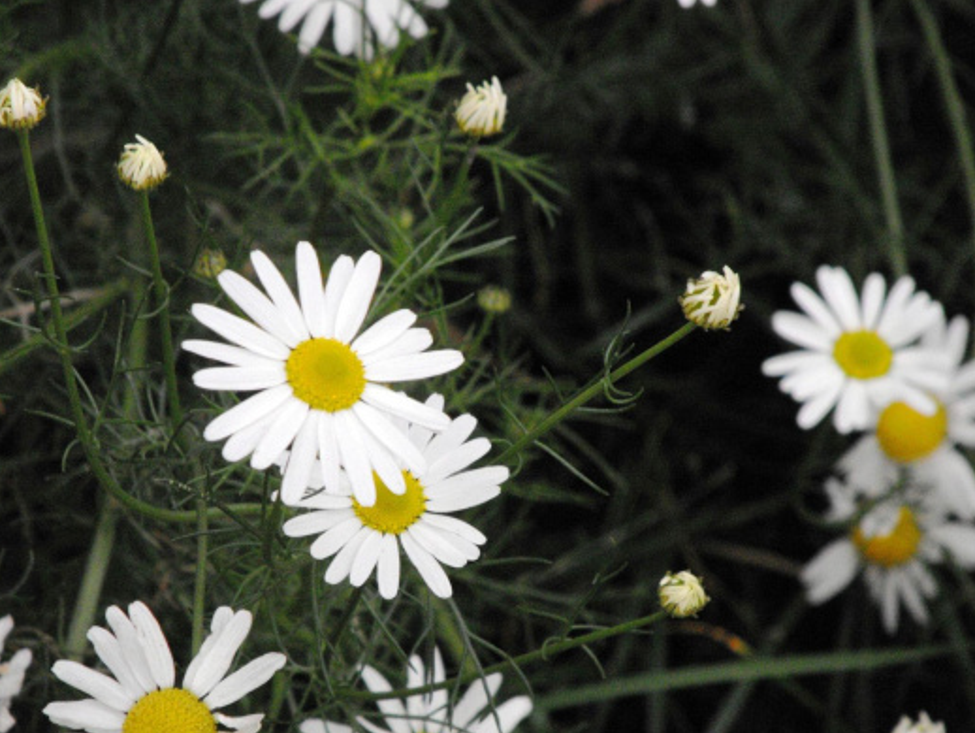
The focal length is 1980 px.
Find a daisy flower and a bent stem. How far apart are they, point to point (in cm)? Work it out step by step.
Daisy flower: pixel (319, 375), depth ≈ 29.0 cm
Bent stem: pixel (591, 392), depth ≈ 28.5 cm
Difference in the image plane ≈ 4.0 cm
Depth difference = 29.0 - 28.5 = 0.5 cm
Total distance = √(difference in the image plane² + depth difference²) = √(4.0² + 0.5²) = 4.0 cm
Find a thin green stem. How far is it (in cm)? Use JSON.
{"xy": [164, 315], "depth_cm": 28.8}
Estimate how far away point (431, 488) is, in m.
0.300
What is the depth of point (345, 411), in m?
0.287
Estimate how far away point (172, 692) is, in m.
0.294
